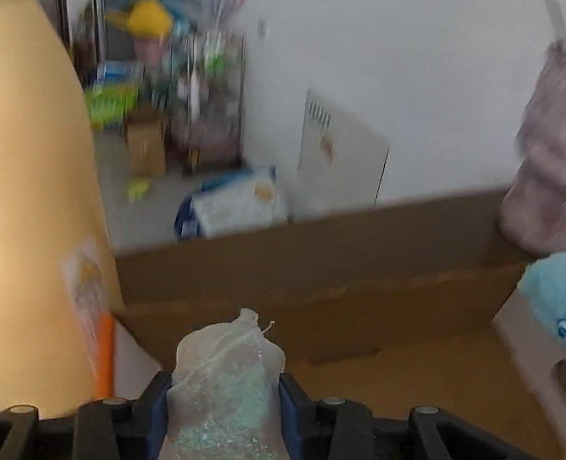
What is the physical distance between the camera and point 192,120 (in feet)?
6.069

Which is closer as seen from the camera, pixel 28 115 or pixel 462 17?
pixel 28 115

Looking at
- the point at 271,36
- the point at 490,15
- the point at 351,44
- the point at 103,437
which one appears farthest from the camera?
the point at 271,36

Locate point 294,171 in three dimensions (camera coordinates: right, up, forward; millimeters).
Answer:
(43, 216, 1560)

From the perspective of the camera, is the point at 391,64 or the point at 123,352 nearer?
the point at 123,352

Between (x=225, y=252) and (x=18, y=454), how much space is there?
0.325 metres

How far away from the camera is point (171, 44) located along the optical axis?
6.155 ft

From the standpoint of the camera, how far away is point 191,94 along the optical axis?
5.817ft

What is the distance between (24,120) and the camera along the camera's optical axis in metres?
0.154

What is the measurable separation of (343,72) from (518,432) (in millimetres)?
1105

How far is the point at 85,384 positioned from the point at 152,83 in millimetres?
2258

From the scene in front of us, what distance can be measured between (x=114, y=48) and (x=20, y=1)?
2664mm

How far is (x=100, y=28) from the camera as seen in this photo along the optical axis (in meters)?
2.300

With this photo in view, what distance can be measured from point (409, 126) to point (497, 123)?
269 mm

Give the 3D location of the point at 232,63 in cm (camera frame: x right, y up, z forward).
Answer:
(-19.9, 73.0, 175.5)

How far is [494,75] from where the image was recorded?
2.421 ft

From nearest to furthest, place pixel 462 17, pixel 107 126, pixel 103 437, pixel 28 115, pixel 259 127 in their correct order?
pixel 103 437 → pixel 28 115 → pixel 462 17 → pixel 259 127 → pixel 107 126

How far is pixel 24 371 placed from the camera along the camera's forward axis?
20.8cm

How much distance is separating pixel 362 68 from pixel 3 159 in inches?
43.04

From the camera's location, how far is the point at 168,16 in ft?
6.565

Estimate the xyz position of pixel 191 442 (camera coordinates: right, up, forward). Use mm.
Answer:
(-26, -63, 114)

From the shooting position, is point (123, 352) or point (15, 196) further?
point (123, 352)

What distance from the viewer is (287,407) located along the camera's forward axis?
11.1cm
